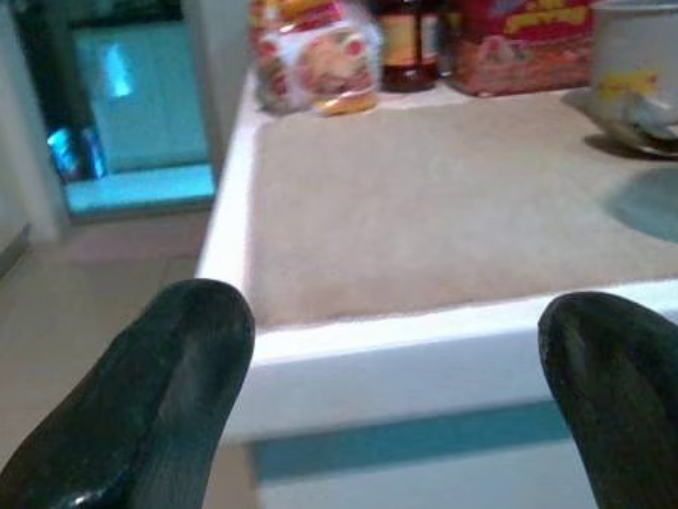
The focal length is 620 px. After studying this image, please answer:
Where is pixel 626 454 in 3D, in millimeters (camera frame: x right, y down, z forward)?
(36, 25, 78)

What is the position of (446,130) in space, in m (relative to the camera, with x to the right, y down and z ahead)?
(0.081, -0.093, 0.465)

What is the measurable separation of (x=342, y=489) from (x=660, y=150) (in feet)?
0.893

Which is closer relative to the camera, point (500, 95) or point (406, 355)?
point (406, 355)

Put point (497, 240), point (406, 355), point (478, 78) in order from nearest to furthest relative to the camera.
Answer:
point (406, 355) → point (497, 240) → point (478, 78)

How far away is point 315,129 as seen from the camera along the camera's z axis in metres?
0.498

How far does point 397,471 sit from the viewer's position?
0.859 ft

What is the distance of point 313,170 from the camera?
1.343 feet

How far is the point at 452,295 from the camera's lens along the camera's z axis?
9.88 inches

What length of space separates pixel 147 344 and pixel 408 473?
211mm

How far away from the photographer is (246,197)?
376mm

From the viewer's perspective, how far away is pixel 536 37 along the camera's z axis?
0.530 meters

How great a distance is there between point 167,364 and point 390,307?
18.0 cm

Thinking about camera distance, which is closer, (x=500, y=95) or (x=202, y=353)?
(x=202, y=353)

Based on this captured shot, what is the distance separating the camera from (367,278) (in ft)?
0.883

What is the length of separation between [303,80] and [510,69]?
0.601 feet

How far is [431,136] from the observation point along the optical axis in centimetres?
45.7

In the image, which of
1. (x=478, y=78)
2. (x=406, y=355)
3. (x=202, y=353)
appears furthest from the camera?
(x=478, y=78)

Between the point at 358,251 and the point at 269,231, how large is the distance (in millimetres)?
56

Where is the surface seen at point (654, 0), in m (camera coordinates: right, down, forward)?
(0.231, -0.186, 0.449)

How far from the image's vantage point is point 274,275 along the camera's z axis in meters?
0.280

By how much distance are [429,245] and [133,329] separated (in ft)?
0.734

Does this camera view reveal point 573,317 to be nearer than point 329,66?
Yes
